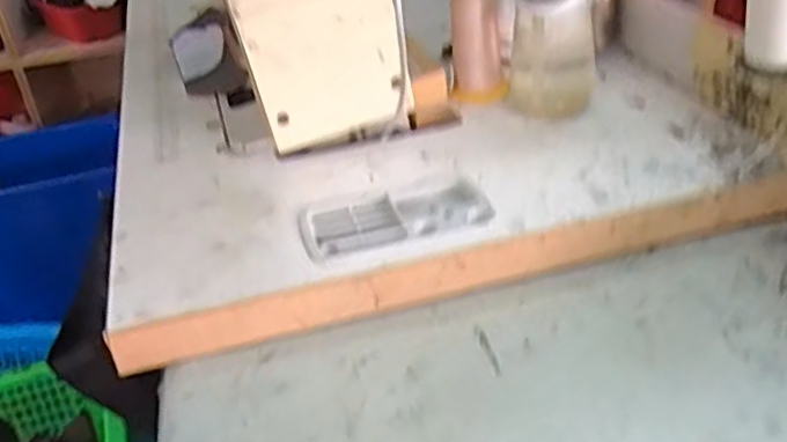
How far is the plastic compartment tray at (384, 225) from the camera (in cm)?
60.5
